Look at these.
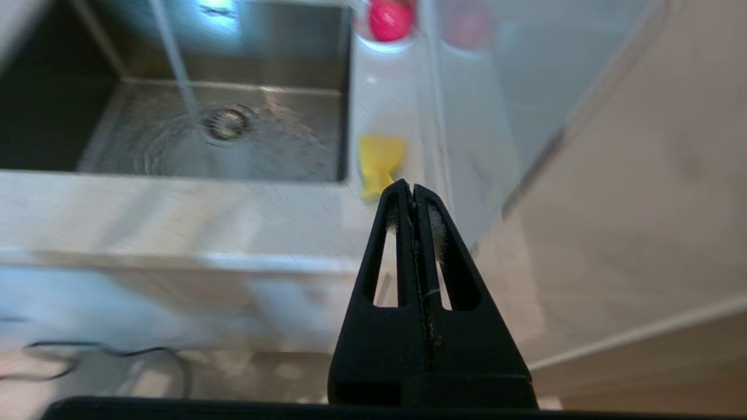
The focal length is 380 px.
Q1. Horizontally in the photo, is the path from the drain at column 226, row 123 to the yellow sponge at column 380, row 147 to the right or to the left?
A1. right

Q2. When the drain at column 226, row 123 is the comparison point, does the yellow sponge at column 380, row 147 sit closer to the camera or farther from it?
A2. closer

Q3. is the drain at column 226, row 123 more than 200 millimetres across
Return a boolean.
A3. false

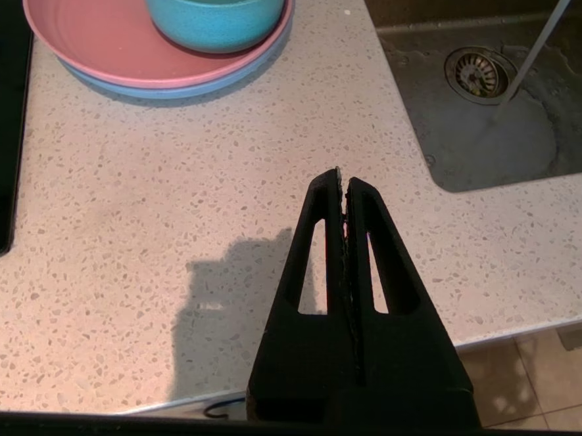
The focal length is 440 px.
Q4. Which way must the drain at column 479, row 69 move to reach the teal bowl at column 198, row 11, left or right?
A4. left

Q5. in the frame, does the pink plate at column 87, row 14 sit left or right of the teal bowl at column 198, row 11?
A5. left

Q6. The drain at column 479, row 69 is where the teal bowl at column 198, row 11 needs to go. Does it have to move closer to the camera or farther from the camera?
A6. farther

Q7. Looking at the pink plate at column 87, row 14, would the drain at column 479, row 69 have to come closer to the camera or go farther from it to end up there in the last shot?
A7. closer

